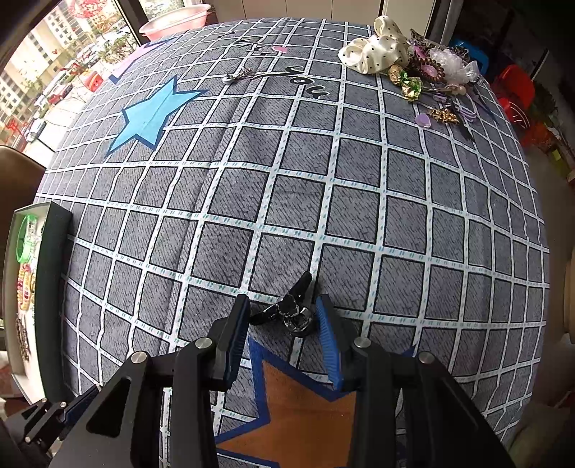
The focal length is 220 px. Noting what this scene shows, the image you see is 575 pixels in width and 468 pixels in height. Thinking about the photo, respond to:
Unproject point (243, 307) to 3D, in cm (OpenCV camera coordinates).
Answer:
(-1.8, 2.9, 10.1)

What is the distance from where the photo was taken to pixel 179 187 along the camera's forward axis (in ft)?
0.413

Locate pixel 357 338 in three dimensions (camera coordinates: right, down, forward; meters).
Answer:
(0.031, 0.038, 0.081)

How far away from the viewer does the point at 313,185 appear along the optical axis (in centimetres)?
11.8

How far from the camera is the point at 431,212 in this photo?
0.110 meters

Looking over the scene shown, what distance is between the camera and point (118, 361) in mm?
101

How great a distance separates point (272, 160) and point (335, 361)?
0.110 meters

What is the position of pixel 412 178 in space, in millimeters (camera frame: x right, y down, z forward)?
(82, -42, 116)

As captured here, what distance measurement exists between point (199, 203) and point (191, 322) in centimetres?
6.7

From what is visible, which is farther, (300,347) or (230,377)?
(300,347)

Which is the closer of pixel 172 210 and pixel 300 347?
pixel 300 347

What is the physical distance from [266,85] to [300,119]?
5.2 cm

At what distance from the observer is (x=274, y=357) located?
10.1cm

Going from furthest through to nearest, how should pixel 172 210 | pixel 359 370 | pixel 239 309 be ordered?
pixel 172 210 > pixel 239 309 > pixel 359 370

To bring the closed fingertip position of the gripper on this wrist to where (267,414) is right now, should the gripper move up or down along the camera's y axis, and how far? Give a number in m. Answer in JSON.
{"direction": "down", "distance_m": 0.051}

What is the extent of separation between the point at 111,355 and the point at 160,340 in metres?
0.051

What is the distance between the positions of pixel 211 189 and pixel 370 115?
122mm

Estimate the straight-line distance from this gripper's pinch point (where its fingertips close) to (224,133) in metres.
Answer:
0.120

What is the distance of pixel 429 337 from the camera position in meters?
0.093

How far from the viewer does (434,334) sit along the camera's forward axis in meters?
0.093

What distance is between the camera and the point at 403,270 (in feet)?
0.339

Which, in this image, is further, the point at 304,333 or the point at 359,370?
the point at 304,333

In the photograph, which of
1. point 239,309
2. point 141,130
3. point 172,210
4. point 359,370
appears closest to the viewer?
point 359,370

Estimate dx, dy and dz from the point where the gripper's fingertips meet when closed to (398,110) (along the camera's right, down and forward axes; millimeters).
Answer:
(90, -142, 2)

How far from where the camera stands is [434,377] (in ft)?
0.181

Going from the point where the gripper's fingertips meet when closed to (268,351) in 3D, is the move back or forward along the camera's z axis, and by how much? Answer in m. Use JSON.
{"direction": "back", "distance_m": 0.027}

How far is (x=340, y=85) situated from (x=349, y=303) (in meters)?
0.163
